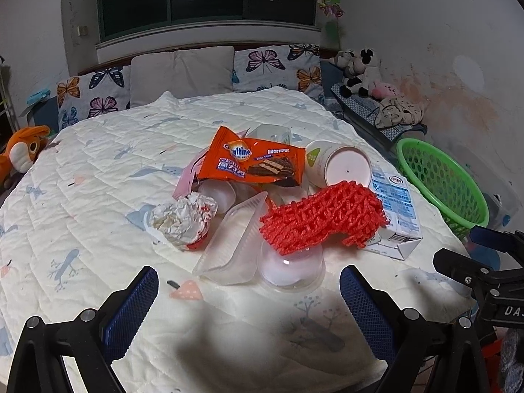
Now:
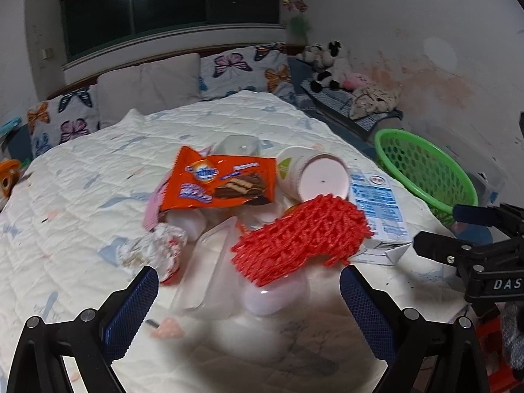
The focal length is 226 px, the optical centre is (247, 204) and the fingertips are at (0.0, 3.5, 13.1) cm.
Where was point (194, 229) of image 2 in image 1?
[225, 201]
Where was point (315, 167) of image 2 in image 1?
[342, 157]
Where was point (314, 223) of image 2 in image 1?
[338, 203]
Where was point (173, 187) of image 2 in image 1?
[210, 160]
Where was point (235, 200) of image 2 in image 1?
[267, 178]
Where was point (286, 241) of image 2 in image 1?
[311, 216]
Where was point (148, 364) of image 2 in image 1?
[162, 323]
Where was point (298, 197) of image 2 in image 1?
[322, 184]
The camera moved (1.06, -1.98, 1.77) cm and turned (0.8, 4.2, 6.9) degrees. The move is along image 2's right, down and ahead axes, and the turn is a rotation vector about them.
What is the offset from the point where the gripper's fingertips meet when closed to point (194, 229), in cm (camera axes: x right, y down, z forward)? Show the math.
Same point in image 1: (225, 201)
Lens distortion: small
With the camera's turn undone = (225, 201) rotated by (-0.8, -4.2, -6.9) degrees = (208, 208)
Disparity in y = 208 - 229 = -21 px
Pixels from centre = 208 - 204 = 4 px
Depth = (focal length * move down - pixels from centre * move ahead) / disparity = (226 * (-1.98) - 4 * 1.77) / (-21) = (-447.48 - 7.08) / (-21) = -454.56 / (-21) = 21.6 cm
Right of the camera = (x - centre x) * depth / focal length = (194 - 247) * 21.6 / 226 = -5.1 cm
Down from the camera = (y - centre y) * depth / focal length = (229 - 204) * 21.6 / 226 = 2.4 cm
From the fingertips = (right, down, depth) - fingertips = (-5.1, 2.4, 21.6) - (0.0, 3.5, 13.1) = (-5.1, -1.1, 8.5) cm
Between the fingers? no
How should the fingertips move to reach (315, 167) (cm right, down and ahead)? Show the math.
Same point in image 1: (342, 157)
Lens distortion: too large to triangulate
Depth ~ 19.1 cm
Right of the camera ~ 6.0 cm
Down from the camera ~ -3.3 cm
From the fingertips = (right, down, depth) - fingertips = (6.0, -3.3, 19.1) - (0.0, 3.5, 13.1) = (6.0, -6.8, 6.0) cm
Between the fingers? no
